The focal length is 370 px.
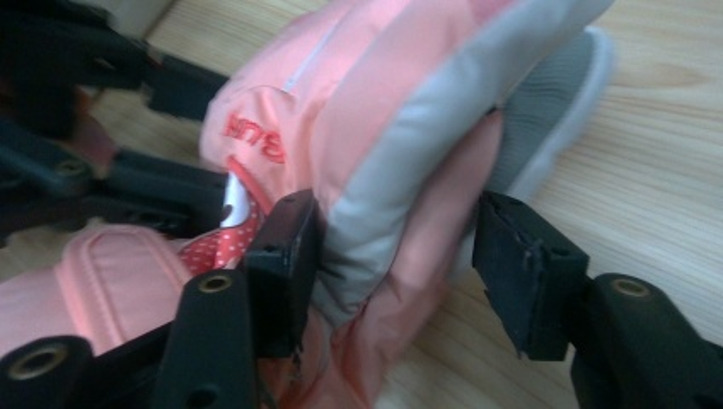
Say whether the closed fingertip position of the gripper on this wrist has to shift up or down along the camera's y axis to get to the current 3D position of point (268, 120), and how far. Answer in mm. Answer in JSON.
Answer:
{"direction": "up", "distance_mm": 30}

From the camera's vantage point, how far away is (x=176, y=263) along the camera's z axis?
8.6 centimetres

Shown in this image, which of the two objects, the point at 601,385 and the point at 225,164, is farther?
the point at 225,164

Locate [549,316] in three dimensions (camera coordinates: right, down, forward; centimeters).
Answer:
(3.6, 2.1, 7.0)

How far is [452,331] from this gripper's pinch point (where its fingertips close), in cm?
4.6

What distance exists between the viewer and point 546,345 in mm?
73

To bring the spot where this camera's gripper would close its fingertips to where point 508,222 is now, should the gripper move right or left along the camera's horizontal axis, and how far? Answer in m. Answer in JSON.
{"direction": "right", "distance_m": 0.023}

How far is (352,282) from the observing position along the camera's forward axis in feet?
0.289

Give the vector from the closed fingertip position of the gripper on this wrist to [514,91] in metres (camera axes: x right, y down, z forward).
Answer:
(0.042, -0.044, 0.011)

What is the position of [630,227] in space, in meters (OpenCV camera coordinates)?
(0.090, 0.008, 0.123)

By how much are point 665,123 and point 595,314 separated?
0.356 feet

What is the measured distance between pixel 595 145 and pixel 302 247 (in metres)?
0.119

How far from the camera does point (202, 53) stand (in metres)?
0.212

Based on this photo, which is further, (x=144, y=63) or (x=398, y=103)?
(x=144, y=63)

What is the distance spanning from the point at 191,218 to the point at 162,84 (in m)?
0.077

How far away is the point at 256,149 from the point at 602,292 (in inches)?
3.39

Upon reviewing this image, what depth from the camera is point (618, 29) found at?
0.487ft

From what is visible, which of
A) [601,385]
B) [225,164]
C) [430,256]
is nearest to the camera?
[601,385]

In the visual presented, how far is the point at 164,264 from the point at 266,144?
0.132 ft

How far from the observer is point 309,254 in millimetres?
81

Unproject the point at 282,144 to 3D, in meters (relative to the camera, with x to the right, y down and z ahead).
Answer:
(-0.021, -0.016, 0.101)

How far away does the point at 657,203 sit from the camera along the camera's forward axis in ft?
0.404

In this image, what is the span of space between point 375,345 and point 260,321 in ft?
0.109

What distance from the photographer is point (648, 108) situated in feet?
0.441

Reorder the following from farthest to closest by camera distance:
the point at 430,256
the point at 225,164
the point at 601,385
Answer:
the point at 225,164 → the point at 430,256 → the point at 601,385

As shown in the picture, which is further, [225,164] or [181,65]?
[181,65]

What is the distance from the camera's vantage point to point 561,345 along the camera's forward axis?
7.3 cm
